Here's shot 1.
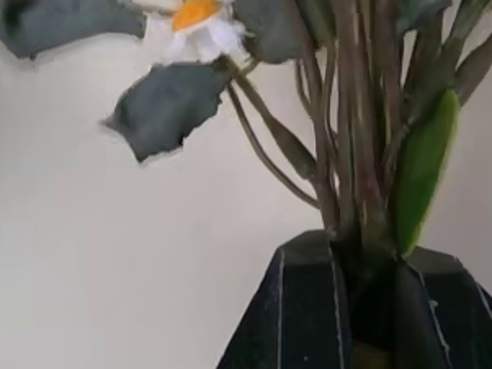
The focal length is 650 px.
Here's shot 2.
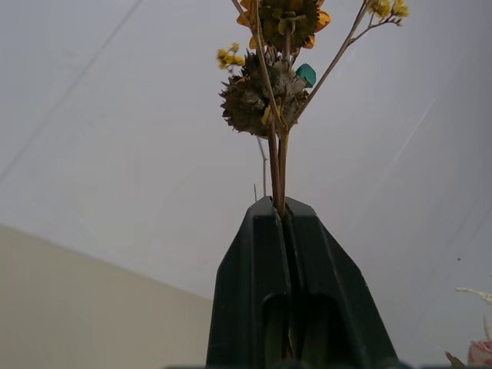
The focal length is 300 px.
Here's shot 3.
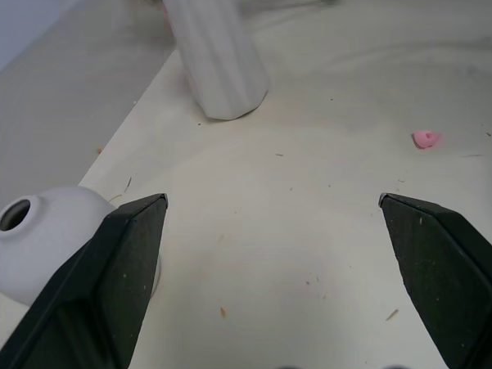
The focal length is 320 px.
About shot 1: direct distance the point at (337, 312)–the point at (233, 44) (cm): 4.6
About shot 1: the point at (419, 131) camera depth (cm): 8.9
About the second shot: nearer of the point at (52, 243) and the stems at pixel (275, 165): stems at pixel (275, 165)
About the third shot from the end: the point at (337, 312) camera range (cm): 7.1
